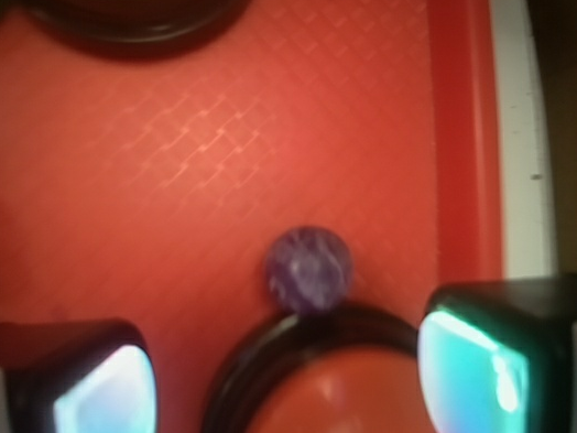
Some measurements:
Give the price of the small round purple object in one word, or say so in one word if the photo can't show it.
Unknown
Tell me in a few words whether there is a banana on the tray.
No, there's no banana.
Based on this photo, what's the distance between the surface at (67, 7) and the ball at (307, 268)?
about 104 mm
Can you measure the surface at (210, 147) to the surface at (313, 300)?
about 60 mm
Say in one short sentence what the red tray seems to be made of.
The red tray seems to be made of plastic.
